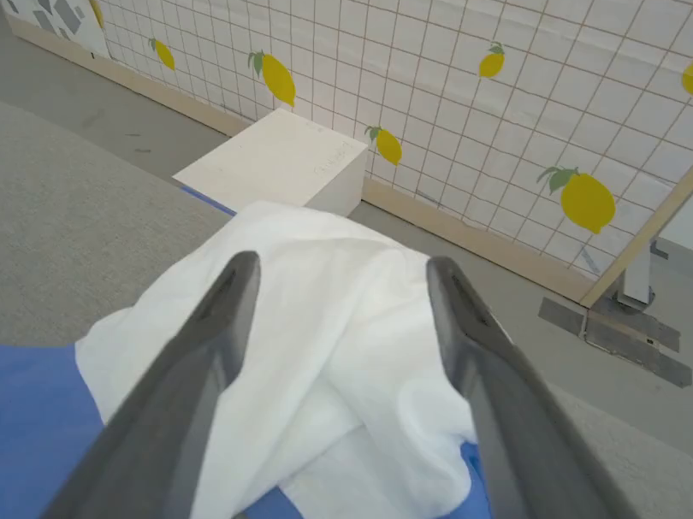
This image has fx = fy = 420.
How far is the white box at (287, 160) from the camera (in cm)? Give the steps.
True span ≈ 29.8 cm
Endpoints: (203, 156), (364, 164)
Span in pixels = √((364 − 203)² + (164 − 156)²) = 161 px
Distance from the camera = focal length × true span / span in pixels = 420 × 29.8 / 161 = 77.7 cm
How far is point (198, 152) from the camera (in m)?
1.00
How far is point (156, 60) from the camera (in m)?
1.02
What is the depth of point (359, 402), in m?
0.20
